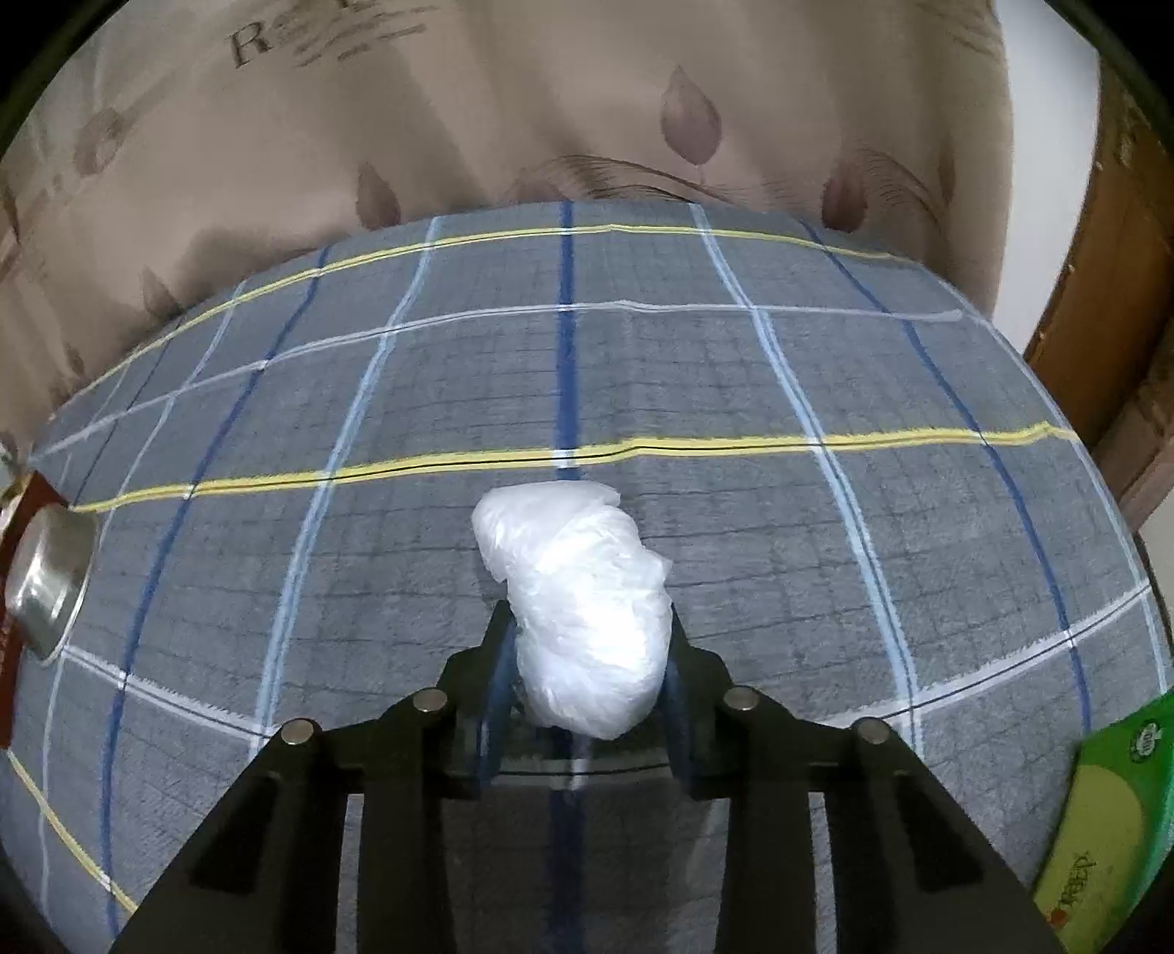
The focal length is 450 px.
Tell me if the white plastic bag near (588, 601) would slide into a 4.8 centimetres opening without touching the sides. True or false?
true
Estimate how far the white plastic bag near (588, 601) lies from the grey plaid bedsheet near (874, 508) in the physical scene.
11.9 centimetres
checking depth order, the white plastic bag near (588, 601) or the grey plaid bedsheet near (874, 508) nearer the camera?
the white plastic bag
